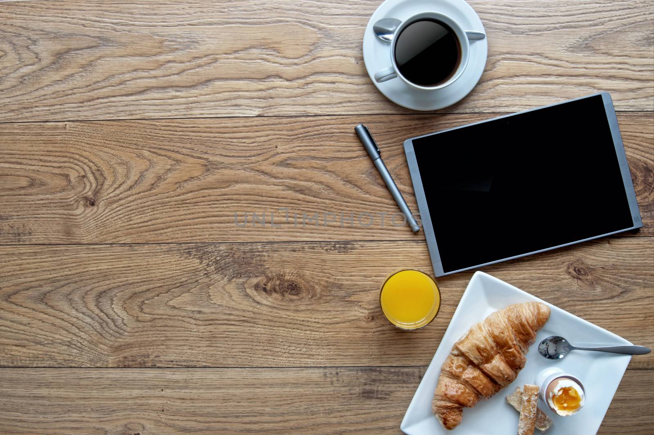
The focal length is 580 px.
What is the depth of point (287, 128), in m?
0.685
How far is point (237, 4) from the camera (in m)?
0.684
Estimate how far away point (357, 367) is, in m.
0.683
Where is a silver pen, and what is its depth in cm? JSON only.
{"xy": [384, 173], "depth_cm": 67.4}
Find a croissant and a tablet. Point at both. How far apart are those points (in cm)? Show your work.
Croissant: at (487, 359), depth ≈ 64.3 cm
Tablet: at (522, 184), depth ≈ 67.1 cm
Difference across the image ≈ 20.1 cm
Depth difference = 67.1 - 64.3 = 2.8 cm
Straight-line distance = √(difference across the image² + depth difference²) = √(20.1² + 2.8²) = 20.3 cm
